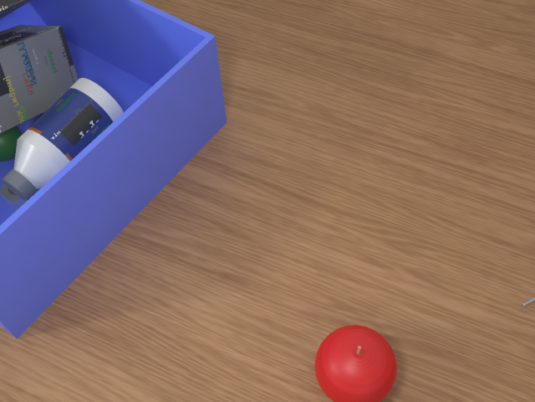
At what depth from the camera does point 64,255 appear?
55.8cm

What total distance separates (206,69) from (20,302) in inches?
10.51

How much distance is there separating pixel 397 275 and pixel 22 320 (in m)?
0.332

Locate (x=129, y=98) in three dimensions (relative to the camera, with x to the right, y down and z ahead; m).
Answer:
(-0.153, -0.114, 0.712)

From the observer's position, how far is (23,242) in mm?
504

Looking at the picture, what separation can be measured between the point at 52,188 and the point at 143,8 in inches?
8.58

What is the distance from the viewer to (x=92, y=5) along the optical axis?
67.5 centimetres

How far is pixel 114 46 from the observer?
2.328ft

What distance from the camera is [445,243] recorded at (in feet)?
1.954

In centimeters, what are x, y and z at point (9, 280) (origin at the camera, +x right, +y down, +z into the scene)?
(-20.6, 6.4, 51.2)

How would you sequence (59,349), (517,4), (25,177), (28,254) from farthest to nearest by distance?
(517,4) > (25,177) > (59,349) > (28,254)

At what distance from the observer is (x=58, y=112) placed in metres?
0.600

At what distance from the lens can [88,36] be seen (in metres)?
0.730

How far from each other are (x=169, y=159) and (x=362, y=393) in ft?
0.955

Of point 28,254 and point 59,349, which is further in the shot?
point 59,349

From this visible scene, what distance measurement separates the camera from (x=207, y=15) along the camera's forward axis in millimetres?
790

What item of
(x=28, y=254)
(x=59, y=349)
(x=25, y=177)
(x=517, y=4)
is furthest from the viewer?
(x=517, y=4)

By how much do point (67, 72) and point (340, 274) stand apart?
1.141ft

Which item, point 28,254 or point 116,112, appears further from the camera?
point 116,112

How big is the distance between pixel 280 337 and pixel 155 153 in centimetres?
20.6

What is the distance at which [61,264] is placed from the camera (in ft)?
1.838

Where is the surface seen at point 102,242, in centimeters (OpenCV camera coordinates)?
(-15.4, 3.9, 59.8)

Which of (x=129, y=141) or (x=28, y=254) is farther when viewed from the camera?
(x=129, y=141)
